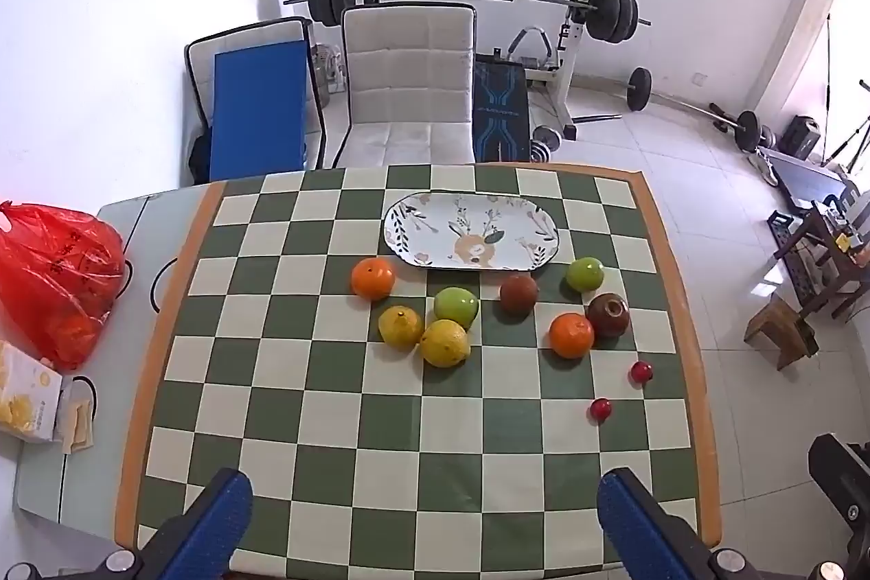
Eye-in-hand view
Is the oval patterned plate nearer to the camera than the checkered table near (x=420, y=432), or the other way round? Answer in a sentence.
The checkered table is the nearer one.

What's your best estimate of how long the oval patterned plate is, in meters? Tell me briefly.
Somewhere around 0.278 metres.

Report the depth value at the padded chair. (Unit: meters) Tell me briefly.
1.119 metres from the camera.

